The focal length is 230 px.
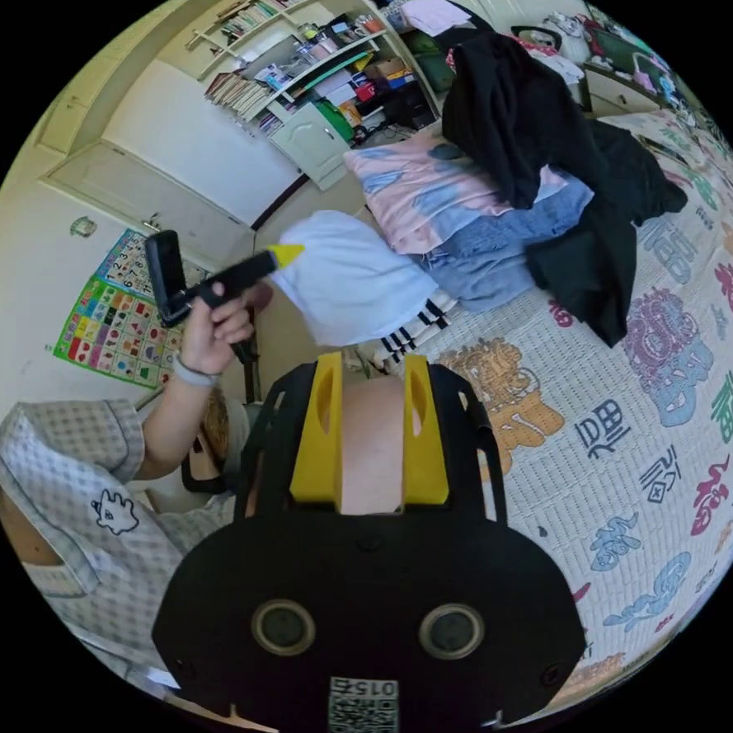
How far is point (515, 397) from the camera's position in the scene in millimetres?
241

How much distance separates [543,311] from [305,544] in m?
0.334

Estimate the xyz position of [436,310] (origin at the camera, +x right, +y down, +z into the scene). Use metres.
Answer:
(0.101, -0.081, 0.320)

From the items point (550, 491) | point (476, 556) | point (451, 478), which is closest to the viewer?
point (476, 556)

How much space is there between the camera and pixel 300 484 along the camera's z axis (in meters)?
0.063

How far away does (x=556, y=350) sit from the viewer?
0.742 ft

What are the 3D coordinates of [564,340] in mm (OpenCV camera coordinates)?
(242, -31, 222)

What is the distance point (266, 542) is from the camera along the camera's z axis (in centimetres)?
4.4

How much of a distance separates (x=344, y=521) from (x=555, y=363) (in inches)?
11.51

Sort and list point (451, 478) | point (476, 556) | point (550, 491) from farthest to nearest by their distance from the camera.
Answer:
point (550, 491) > point (451, 478) > point (476, 556)

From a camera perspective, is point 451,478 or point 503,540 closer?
point 503,540

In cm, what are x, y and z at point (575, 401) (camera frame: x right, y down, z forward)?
(23.9, 4.1, 20.1)

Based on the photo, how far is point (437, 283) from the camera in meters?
0.321

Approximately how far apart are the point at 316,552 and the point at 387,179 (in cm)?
35.7

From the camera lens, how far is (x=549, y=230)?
0.711ft

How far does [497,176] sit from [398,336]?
0.259 metres

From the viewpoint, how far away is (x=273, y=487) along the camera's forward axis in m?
0.062

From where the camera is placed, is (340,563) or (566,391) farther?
(566,391)

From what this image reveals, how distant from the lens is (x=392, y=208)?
0.257 metres

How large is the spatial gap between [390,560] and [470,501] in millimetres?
29

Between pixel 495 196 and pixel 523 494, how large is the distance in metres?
0.355

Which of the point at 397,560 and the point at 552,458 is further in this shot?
the point at 552,458

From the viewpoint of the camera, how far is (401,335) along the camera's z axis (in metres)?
0.340
